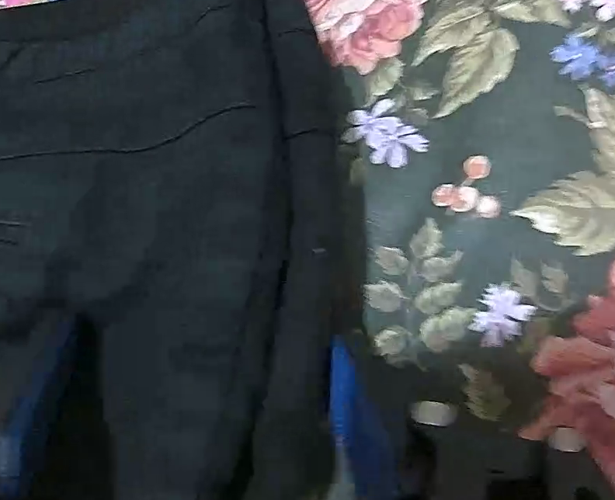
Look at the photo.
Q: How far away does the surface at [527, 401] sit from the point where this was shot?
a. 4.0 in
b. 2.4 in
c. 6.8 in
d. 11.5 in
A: a.
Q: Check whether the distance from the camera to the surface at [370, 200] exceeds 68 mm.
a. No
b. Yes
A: b.
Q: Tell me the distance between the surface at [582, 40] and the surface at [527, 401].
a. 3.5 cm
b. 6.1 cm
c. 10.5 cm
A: c.
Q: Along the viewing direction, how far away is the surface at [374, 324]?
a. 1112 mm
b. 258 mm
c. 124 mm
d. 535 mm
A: c.
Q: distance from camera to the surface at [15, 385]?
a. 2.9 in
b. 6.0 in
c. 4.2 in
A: a.
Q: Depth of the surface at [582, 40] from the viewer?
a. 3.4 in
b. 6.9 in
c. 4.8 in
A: c.
